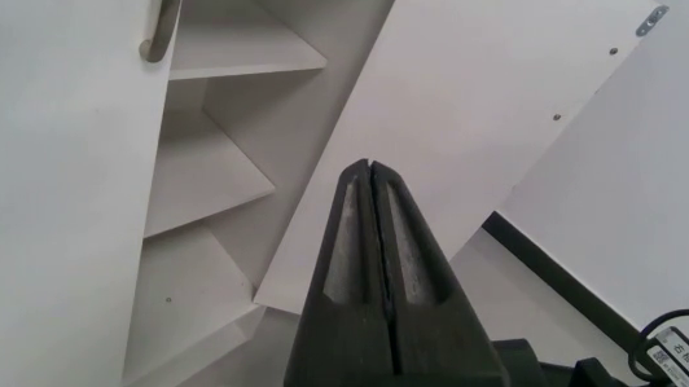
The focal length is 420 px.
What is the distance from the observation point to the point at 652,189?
3.539ft

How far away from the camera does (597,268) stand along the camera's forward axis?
1.220 m

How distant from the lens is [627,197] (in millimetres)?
1120

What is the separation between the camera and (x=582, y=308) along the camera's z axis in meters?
1.284
